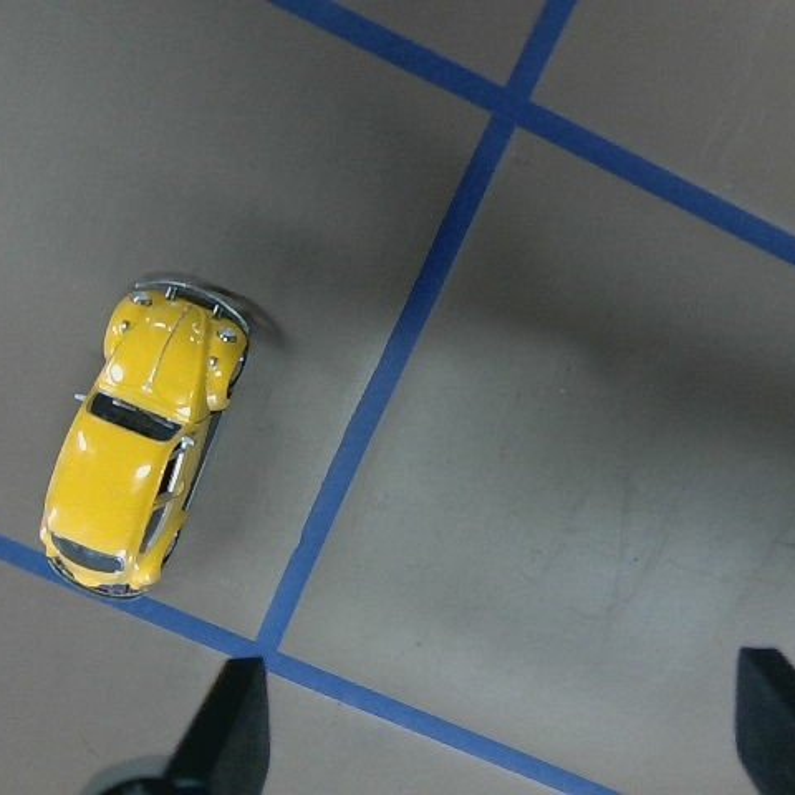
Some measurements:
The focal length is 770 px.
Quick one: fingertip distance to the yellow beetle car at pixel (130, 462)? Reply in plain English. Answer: Measured from the fingertips, the yellow beetle car at pixel (130, 462) is 0.160 m away.
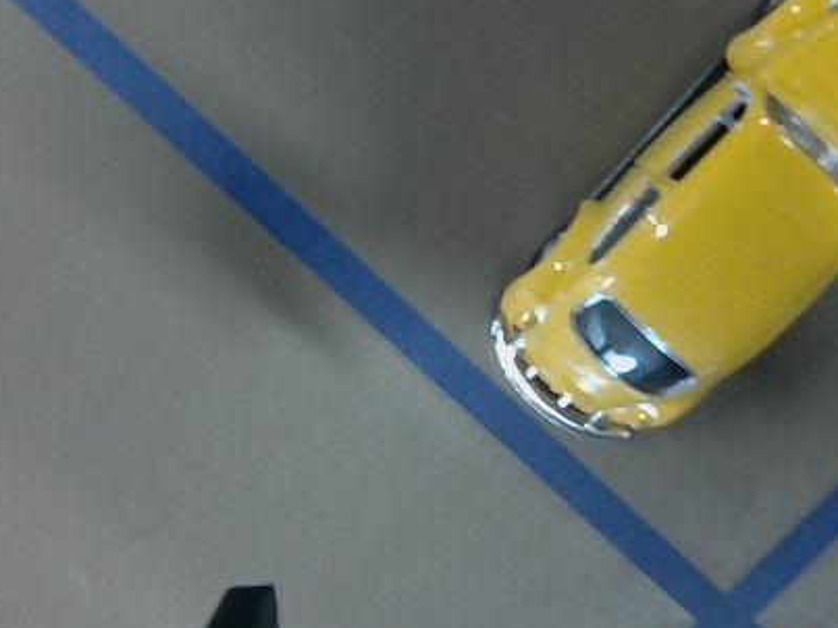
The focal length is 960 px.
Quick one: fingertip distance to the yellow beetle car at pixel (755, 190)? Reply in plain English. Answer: Measured from the fingertips, the yellow beetle car at pixel (755, 190) is 0.087 m away.
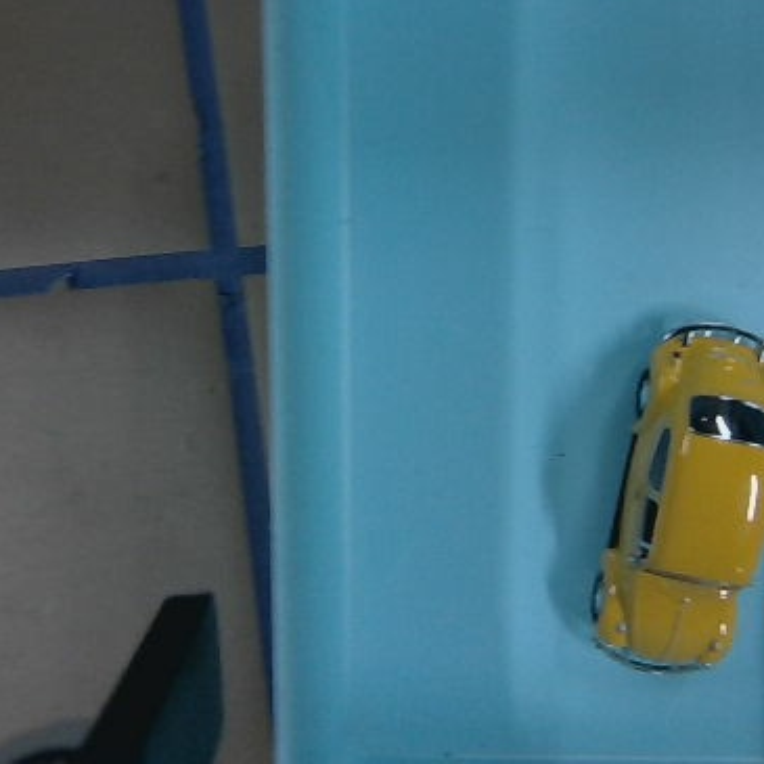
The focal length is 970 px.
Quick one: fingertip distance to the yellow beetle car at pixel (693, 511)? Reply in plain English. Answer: Measured from the fingertips, the yellow beetle car at pixel (693, 511) is 0.171 m away.
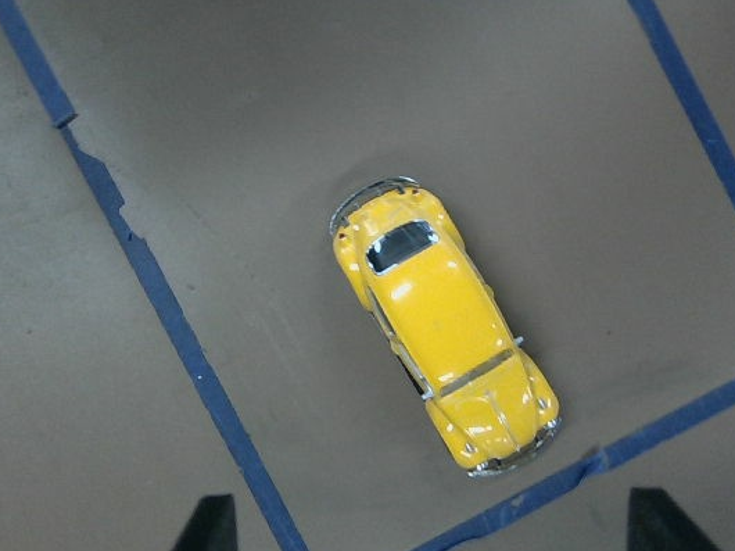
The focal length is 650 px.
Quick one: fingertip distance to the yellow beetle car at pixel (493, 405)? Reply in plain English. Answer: Measured from the fingertips, the yellow beetle car at pixel (493, 405) is 0.093 m away.
